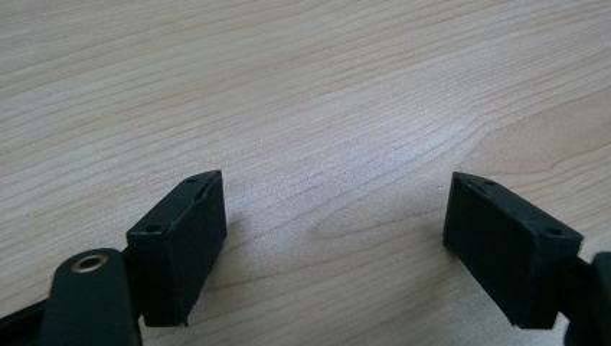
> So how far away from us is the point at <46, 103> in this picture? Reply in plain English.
Roughly 0.130m.
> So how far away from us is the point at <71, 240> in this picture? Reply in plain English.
Roughly 0.103m.
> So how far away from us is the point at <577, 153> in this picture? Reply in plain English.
Roughly 0.118m.
